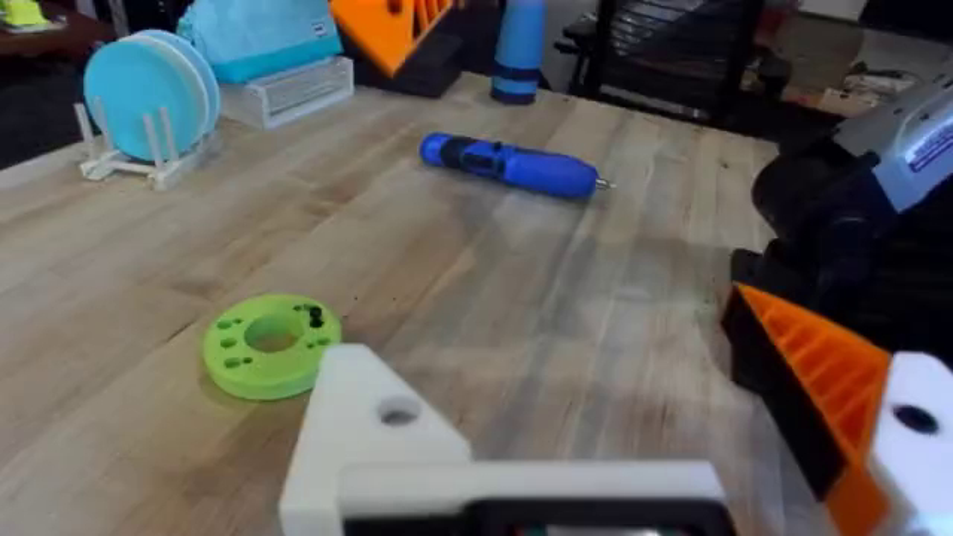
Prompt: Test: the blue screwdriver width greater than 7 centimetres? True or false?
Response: False.

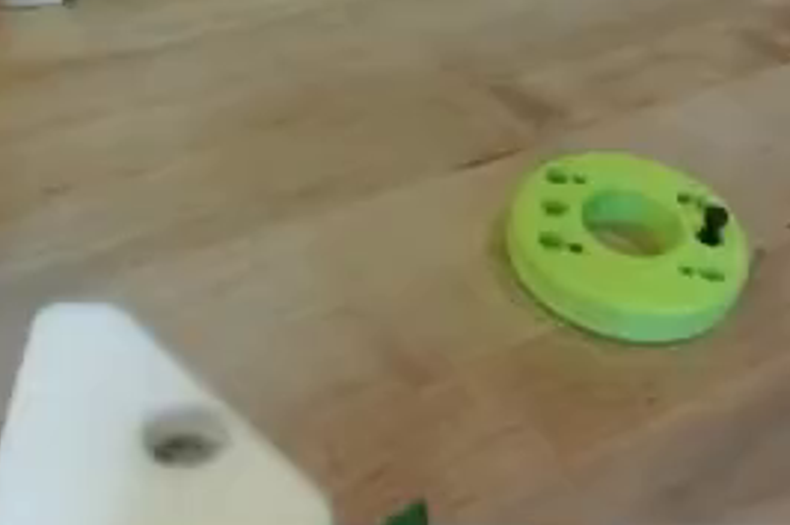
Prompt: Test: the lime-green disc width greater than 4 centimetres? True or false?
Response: True.

